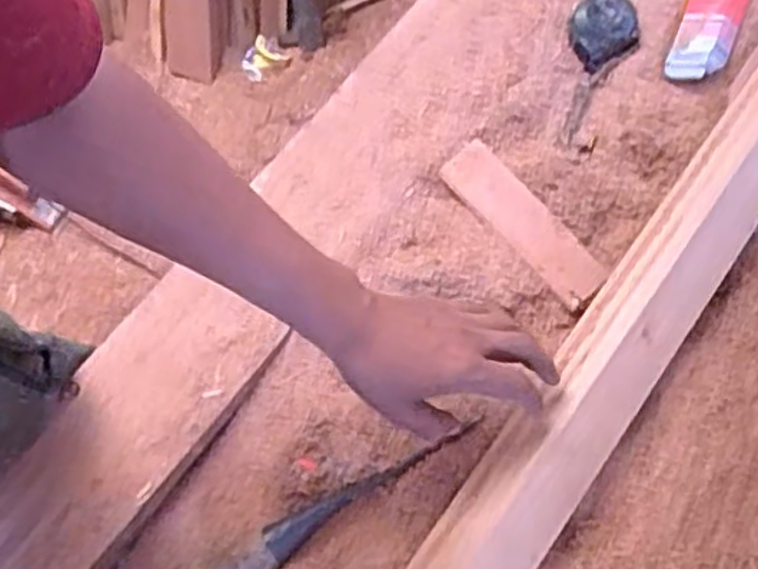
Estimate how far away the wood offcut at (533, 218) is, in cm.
71.9
